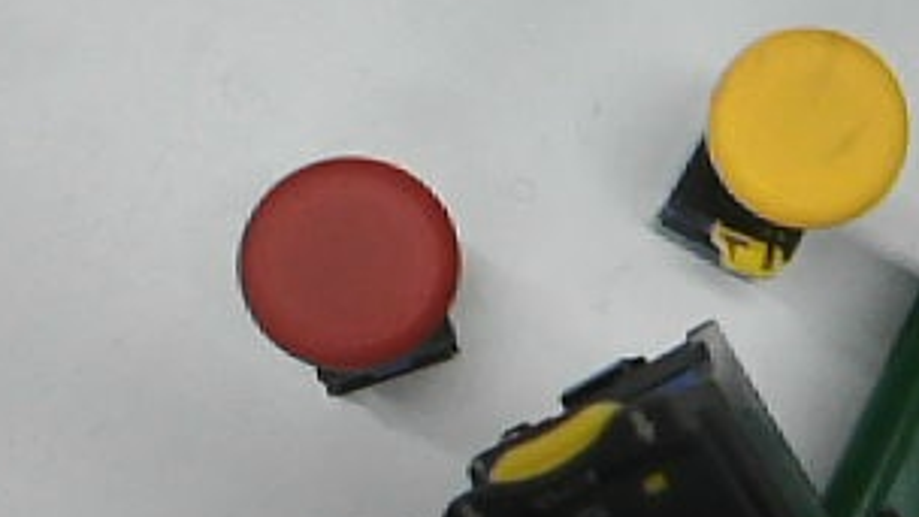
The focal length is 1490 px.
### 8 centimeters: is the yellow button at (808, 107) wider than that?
no

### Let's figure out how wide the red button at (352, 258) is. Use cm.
3.7

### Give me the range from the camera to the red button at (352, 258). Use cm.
26.1

